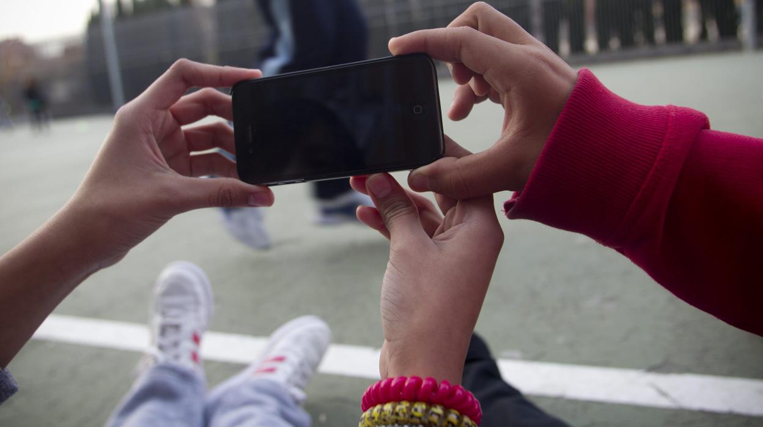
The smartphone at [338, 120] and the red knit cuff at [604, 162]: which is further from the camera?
the smartphone
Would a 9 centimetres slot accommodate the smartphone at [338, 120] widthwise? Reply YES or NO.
YES
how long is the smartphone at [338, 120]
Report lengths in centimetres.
11.7 centimetres
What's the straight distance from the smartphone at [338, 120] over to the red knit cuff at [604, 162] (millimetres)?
156 millimetres
